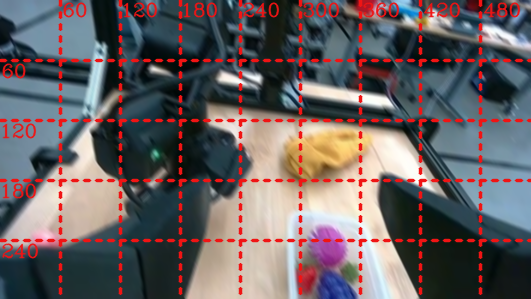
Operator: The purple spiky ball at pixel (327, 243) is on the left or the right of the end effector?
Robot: Right, no doubt.
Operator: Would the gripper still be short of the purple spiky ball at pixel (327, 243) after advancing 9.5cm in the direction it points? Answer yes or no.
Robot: Yes
